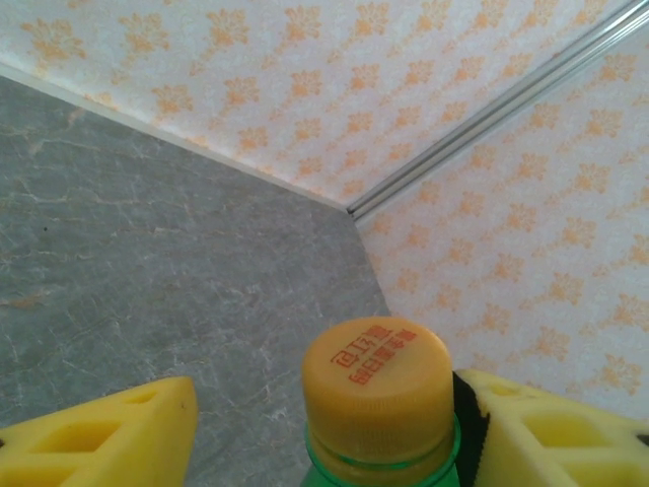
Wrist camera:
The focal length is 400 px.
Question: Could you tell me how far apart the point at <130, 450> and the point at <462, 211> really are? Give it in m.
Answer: 0.788 m

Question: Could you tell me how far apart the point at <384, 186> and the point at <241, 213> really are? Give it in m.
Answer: 0.396 m

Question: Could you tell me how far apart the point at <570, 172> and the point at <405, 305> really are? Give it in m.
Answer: 0.383 m

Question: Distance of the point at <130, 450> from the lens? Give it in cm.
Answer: 6.4 cm

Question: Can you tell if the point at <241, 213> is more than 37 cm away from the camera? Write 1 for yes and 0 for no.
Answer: 1

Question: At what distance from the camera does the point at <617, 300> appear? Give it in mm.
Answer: 604 mm

